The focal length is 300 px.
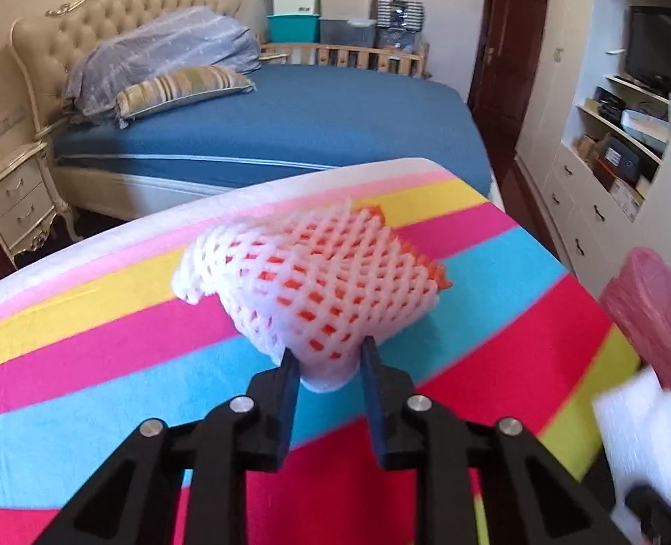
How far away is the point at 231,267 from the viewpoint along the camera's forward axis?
11.4 cm

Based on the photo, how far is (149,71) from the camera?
101.5 centimetres

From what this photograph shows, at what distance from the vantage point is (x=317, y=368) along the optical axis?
11.5cm

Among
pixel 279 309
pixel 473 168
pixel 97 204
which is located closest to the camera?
pixel 279 309

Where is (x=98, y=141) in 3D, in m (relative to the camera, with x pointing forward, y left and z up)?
(0.851, 0.954, 0.531)

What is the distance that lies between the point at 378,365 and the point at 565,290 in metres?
0.202

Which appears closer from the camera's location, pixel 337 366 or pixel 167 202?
pixel 337 366

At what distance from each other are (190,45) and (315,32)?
184.7 cm

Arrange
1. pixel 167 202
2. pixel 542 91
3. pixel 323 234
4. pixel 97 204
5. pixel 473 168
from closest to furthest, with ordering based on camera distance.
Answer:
pixel 323 234 → pixel 473 168 → pixel 167 202 → pixel 97 204 → pixel 542 91

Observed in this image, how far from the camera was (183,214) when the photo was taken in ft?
0.733

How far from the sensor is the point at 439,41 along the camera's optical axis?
271.3 cm

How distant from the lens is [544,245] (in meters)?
1.557

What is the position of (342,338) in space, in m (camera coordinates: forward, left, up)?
(0.116, -0.003, -0.025)

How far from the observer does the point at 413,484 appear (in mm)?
106

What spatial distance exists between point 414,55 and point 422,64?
0.123 m

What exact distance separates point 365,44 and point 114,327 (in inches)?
125.97

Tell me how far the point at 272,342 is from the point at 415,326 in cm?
8.7

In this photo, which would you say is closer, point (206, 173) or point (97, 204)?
point (206, 173)

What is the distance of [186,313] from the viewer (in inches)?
6.31

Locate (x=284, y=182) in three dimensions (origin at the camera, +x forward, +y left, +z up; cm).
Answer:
(26.2, 4.6, 8.1)

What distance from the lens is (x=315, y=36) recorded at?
242.4 centimetres

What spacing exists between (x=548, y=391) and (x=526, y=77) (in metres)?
3.872

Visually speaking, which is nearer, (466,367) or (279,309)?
(279,309)
